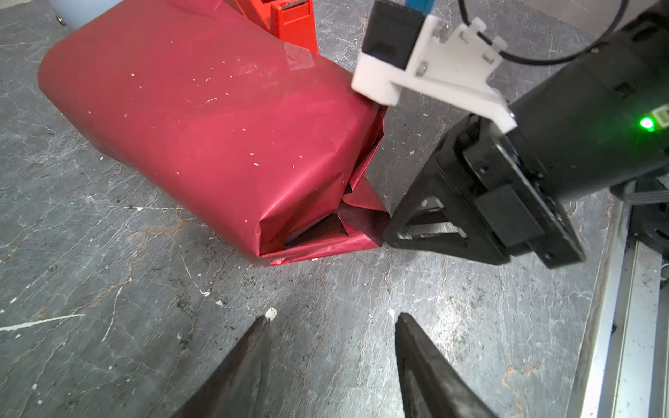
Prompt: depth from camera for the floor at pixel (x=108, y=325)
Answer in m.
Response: 0.161 m.

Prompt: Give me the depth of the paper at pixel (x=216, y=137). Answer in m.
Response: 0.136 m.

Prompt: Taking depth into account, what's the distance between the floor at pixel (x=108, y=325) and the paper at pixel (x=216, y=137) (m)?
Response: 0.146 m.

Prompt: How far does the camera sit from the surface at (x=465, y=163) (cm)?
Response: 12.1 cm.

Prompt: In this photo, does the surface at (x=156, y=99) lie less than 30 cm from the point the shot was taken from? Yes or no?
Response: Yes.

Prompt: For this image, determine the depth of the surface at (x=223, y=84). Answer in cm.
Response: 15.7 cm.

